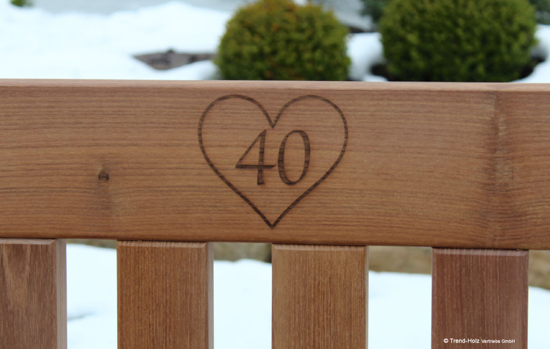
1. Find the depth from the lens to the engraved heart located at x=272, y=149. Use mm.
535 mm
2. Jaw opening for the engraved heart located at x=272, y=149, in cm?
9.9 cm
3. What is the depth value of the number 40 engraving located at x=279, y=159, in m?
0.535 m
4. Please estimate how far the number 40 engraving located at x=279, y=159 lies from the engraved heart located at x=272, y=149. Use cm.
0.8 cm
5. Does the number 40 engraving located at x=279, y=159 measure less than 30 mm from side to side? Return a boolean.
false
